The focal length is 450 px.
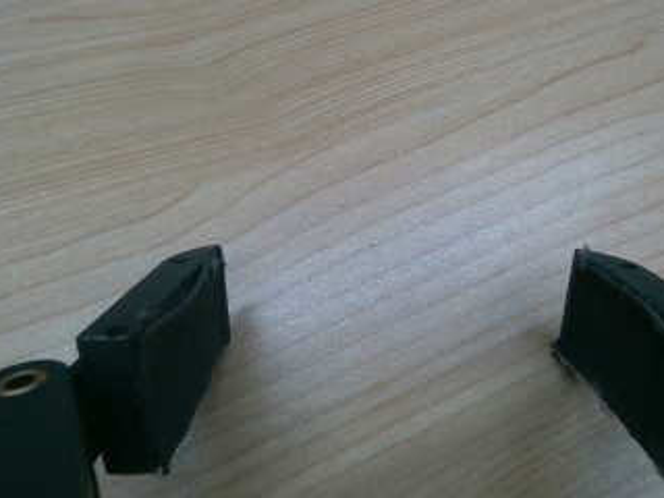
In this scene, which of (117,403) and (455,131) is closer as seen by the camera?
(117,403)

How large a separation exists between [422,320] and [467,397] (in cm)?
2.1

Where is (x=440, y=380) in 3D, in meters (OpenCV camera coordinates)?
(0.026, 0.031, 0.105)

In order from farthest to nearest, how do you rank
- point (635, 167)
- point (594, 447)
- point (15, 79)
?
point (15, 79)
point (635, 167)
point (594, 447)

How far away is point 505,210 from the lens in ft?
0.404

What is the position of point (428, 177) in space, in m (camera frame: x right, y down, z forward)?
(0.028, -0.021, 0.129)

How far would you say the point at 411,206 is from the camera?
125 mm

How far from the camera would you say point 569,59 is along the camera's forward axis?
0.148 metres

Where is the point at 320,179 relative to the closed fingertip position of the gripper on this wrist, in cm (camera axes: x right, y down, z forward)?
(-1.8, -2.7, 1.7)

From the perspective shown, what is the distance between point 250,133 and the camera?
13.7 cm

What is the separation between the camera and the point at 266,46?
154mm

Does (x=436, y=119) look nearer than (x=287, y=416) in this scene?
No

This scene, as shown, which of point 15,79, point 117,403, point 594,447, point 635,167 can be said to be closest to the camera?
point 117,403

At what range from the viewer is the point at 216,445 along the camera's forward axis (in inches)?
3.96

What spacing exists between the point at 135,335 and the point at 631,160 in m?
0.139

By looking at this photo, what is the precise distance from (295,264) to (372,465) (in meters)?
0.051

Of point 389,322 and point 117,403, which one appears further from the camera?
point 389,322

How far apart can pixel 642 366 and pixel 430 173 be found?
77 mm

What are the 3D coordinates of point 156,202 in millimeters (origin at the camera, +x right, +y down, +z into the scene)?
(-49, -13, 128)

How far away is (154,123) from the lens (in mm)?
140

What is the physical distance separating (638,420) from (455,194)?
73 mm

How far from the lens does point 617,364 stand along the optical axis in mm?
72

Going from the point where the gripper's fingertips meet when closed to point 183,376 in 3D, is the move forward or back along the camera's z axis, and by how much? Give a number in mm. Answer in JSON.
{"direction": "back", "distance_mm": 40}

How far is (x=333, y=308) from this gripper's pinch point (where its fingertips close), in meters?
0.016

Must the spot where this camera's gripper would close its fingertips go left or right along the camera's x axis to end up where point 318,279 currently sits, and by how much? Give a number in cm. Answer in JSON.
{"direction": "left", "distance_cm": 1.8}

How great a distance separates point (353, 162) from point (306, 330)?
0.051 meters

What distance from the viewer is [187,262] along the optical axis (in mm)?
83
